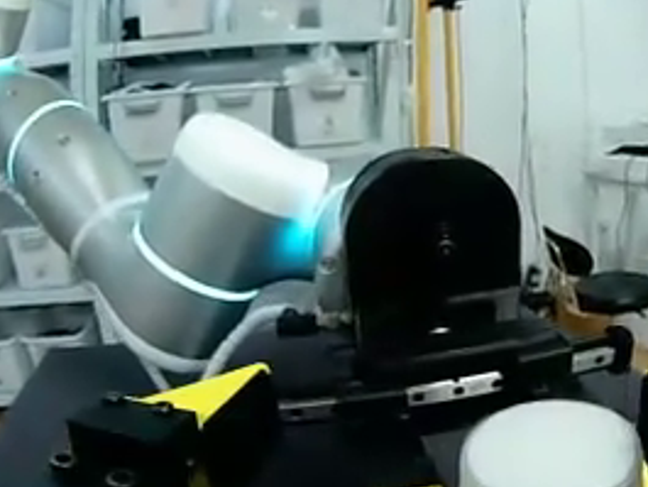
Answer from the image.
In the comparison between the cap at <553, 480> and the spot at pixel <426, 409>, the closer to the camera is the cap at <553, 480>.
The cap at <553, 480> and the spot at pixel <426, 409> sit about 9 centimeters from each other.
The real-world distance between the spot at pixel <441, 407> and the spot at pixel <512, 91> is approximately 245 centimeters.
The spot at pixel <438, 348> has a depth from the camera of 18 centimeters.
